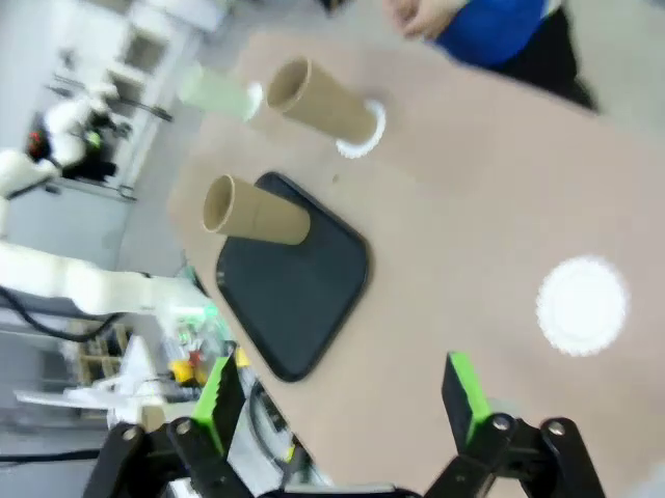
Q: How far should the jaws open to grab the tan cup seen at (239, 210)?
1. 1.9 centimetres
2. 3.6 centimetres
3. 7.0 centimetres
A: 3.
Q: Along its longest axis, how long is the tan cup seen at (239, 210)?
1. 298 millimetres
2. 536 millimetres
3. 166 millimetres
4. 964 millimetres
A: 3.
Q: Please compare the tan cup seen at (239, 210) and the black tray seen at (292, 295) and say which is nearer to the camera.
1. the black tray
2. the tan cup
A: 2.
